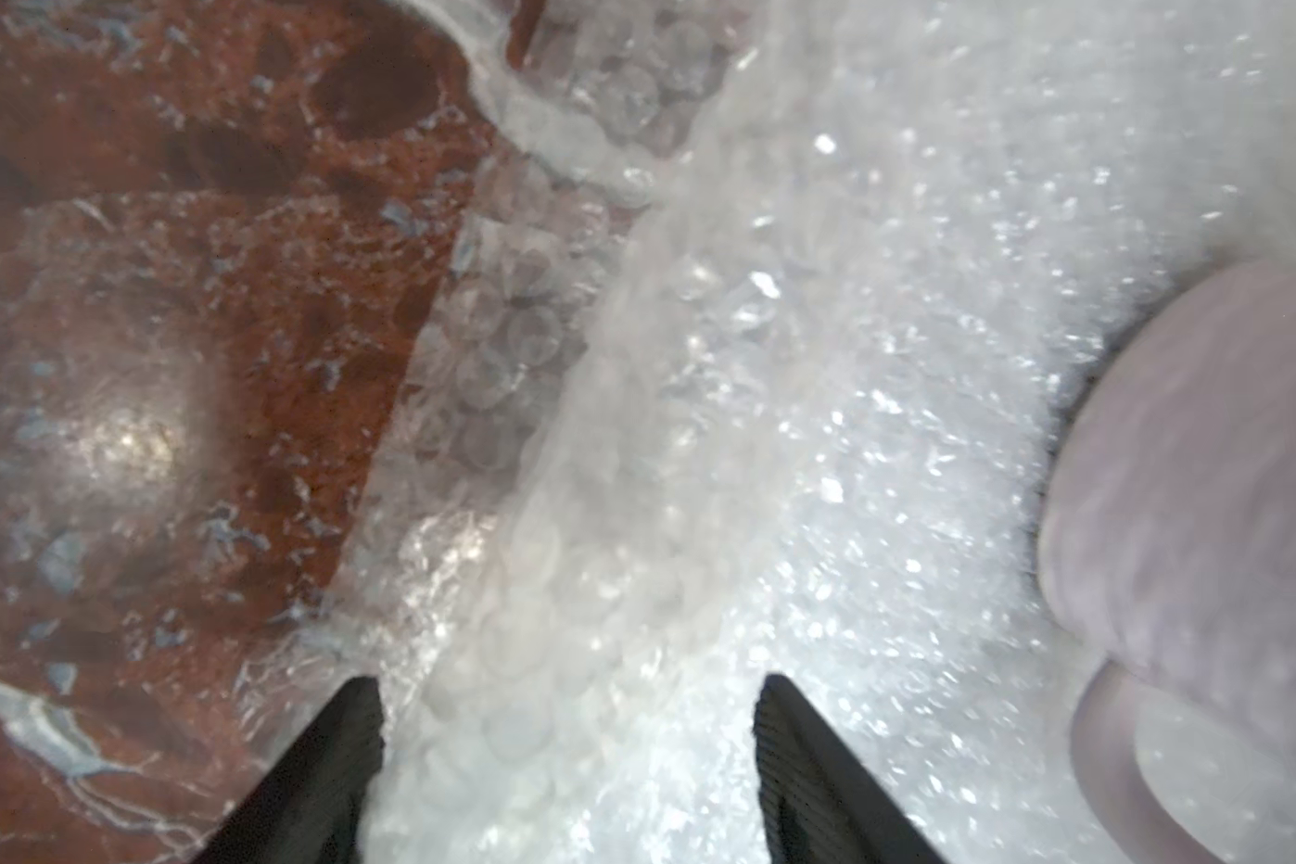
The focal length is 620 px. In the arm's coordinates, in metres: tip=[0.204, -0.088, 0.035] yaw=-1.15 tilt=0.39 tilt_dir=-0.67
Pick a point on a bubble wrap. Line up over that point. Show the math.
Bubble wrap: pixel (1093, 69)
Spot straight below the gripper: (518, 596)
Gap right in the picture ≈ 0.125 m
Gap up in the picture ≈ 0.091 m
Picture right, in the arm's axes = (cos(yaw), sin(yaw)) = (cos(-1.15), sin(-1.15)) = (0.408, -0.913)
Picture up, in the arm's axes = (-sin(yaw), cos(yaw)) = (0.913, 0.408)
Move = gap right · picture right + gap up · picture up = 0.125 · (0.408, -0.913) + 0.091 · (0.913, 0.408) = (0.134, -0.077) m
Target = tip + move = (0.204, -0.088) + (0.134, -0.077) = (0.338, -0.165) m
Length of the move = √(0.134² + (-0.077)²) = 0.155 m
Lined up before the move (within 0.02 m)? 0.155 ≥ 0.02, so no
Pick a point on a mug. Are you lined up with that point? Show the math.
Mug: pixel (1253, 489)
Spot straight below the gripper: (518, 596)
Gap right in the picture ≈ 0.138 m
Gap up in the picture ≈ 0.016 m
Picture right, in the arm's axes = (cos(yaw), sin(yaw)) = (cos(-1.15), sin(-1.15)) = (0.408, -0.913)
Picture up, in the arm's axes = (-sin(yaw), cos(yaw)) = (0.913, 0.408)
Move = gap right · picture right + gap up · picture up = 0.138 · (0.408, -0.913) + 0.016 · (0.913, 0.408) = (0.071, -0.119) m
Target = tip + move = (0.204, -0.088) + (0.071, -0.119) = (0.275, -0.207) m
Length of the move = √(0.071² + (-0.119)²) = 0.139 m
Lined up (within 0.02 m)? 0.139 ≥ 0.02, so no
